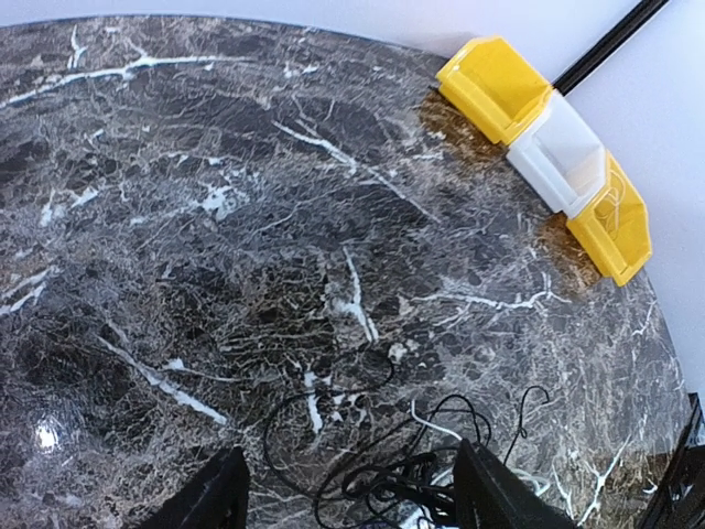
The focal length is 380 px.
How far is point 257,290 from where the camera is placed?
0.230 m

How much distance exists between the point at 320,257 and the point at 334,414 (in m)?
0.106

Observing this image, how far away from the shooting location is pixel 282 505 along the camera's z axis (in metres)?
0.180

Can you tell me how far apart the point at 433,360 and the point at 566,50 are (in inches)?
28.11

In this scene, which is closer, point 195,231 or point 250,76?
point 195,231

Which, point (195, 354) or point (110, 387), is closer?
point (110, 387)

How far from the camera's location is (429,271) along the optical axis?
29.8cm

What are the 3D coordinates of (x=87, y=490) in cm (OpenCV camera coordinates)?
(-13.2, 11.5, 13.9)

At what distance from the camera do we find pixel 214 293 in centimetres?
21.7

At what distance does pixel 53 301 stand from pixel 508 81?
608 millimetres

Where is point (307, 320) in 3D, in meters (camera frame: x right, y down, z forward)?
(-0.022, 0.034, 0.236)

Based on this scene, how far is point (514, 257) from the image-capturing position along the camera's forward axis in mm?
360

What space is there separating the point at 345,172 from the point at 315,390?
0.175 metres

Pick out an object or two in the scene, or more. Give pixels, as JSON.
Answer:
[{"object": "cables", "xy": [408, 464]}]

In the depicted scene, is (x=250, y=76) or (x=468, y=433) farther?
(x=250, y=76)

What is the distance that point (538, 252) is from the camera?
384 mm

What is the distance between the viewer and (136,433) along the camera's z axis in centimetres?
16.5

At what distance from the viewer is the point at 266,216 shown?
255 mm
